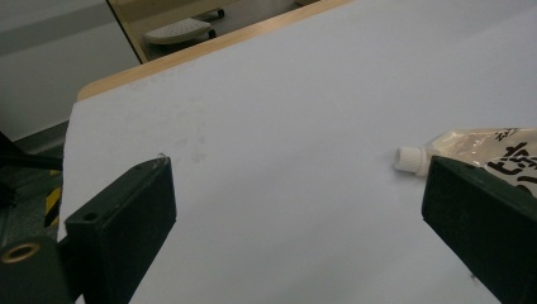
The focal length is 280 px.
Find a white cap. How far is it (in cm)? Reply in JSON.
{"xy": [410, 155], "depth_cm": 19.1}
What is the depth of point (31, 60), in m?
1.084
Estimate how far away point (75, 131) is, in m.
0.299
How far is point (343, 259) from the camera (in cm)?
16.8
